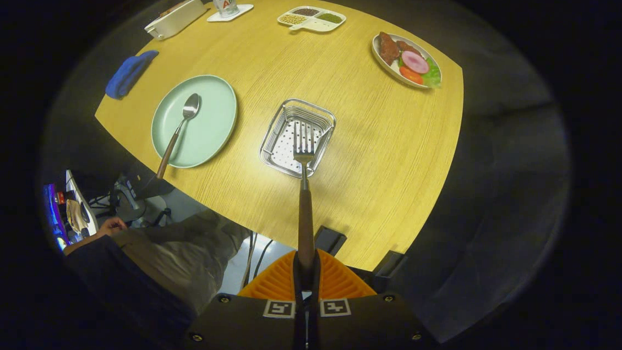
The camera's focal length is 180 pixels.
(1) What's the camera's distance to point (x=226, y=239)? Don't use digits.
Solution: Twenty-five inches.
(2) How far into the scene is the desk at (x=387, y=153), counting from the camera? Don't use digits.
Solution: Thirteen inches.
(3) How far is the green plate at (x=216, y=114) from where the picture was taken? Don't use digits.
Solution: Twelve inches.
